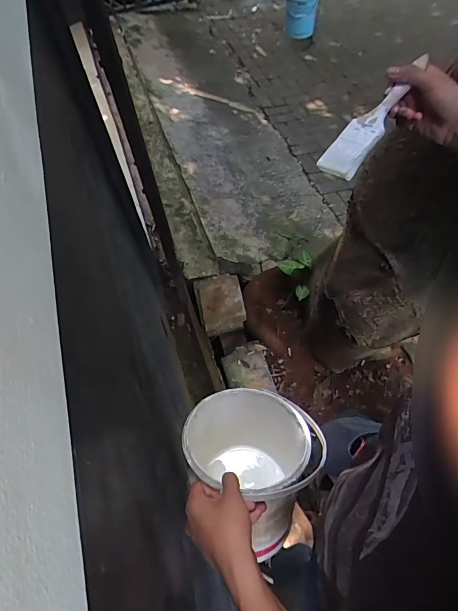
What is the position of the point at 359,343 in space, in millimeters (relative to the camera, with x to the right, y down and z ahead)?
(322, 93, 935)

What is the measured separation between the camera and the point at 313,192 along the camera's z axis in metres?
2.481

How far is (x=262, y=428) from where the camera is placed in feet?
2.122

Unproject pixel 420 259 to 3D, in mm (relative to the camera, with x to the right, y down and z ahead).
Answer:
(401, -97, 793)

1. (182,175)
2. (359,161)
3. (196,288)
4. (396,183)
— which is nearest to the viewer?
(359,161)

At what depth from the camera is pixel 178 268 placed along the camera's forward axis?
195.3 cm

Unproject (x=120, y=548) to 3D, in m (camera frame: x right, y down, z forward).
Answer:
(-0.081, 0.181, 0.283)

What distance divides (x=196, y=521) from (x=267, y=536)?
0.170 meters

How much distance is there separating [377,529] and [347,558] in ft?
0.196

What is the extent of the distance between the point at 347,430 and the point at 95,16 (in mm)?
1028

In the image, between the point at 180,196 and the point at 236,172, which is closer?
the point at 180,196

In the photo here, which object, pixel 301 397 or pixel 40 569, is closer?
pixel 40 569

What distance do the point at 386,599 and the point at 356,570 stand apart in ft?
0.086

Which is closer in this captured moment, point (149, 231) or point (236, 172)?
point (149, 231)

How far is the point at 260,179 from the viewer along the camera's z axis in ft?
8.183

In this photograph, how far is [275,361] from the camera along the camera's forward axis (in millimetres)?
1764

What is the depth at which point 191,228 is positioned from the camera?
214.5 centimetres

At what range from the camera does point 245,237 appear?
216.1 cm

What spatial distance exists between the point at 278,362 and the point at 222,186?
4.071 feet

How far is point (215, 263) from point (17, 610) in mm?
1960

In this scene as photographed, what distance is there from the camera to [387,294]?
2.829 feet

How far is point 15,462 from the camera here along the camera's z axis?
11.8cm

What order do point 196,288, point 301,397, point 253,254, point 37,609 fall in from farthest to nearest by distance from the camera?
point 253,254 > point 196,288 > point 301,397 > point 37,609
